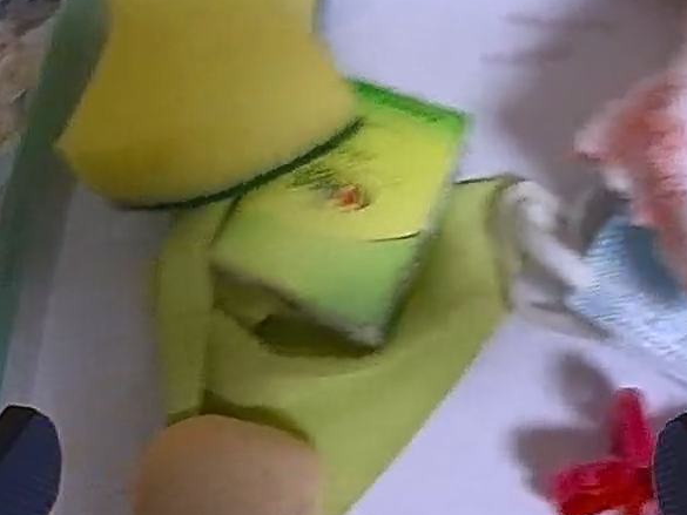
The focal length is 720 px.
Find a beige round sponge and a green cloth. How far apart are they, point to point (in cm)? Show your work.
Beige round sponge: pixel (229, 495), depth ~ 16.0 cm
Green cloth: pixel (235, 352), depth ~ 17.9 cm
Offset across the image ~ 3.2 cm
Depth offset = 17.9 - 16.0 = 1.9 cm
Straight-line distance = sqrt(offset across the image**2 + depth offset**2) = sqrt(3.2**2 + 1.9**2) = 3.7 cm
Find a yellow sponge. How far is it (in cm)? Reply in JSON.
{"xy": [216, 88], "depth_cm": 17.3}
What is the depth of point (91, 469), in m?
0.19
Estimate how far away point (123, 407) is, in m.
0.20
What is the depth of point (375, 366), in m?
0.18
